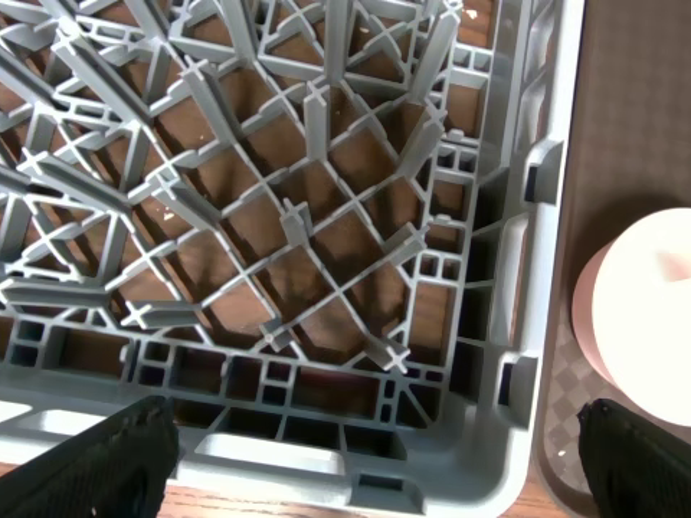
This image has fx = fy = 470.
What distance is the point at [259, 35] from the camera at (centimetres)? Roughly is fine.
29 centimetres.
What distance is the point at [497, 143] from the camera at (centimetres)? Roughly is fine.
26 centimetres.
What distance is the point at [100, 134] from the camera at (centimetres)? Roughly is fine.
27 centimetres.
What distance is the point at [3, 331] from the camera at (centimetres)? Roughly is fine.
27 centimetres.
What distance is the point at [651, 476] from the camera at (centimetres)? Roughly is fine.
7 centimetres.
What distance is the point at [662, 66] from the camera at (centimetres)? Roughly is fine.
31 centimetres.
